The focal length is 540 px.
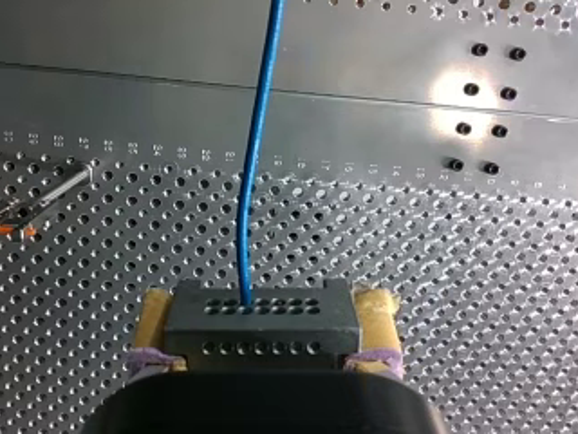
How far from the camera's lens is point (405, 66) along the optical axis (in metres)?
0.437

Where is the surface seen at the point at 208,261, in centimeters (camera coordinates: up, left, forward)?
(-3.9, 7.1, 47.7)

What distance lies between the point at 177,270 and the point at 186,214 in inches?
2.12

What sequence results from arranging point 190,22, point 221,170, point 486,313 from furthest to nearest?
point 486,313
point 221,170
point 190,22

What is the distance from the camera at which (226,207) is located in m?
0.467

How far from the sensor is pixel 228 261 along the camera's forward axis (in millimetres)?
475

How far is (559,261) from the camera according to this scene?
1.617 ft

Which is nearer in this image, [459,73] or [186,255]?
[459,73]

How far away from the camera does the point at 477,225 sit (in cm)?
47.9

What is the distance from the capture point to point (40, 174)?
44.3cm

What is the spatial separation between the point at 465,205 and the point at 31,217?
1.124 ft

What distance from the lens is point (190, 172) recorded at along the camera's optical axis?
45.1 centimetres

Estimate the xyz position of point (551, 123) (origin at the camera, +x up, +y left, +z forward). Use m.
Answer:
(0.075, -0.213, 0.458)

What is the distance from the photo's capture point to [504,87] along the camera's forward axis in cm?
44.7

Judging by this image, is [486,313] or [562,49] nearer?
[562,49]

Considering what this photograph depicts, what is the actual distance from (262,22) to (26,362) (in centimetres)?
36.6

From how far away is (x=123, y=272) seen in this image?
471mm

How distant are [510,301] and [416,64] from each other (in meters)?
0.229

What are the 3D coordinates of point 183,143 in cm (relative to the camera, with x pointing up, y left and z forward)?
(6.0, 8.7, 44.3)

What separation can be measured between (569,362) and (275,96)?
1.211 feet

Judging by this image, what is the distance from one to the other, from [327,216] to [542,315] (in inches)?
8.67

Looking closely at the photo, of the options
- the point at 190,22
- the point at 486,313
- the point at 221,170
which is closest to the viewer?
the point at 190,22

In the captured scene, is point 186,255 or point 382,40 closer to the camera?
point 382,40
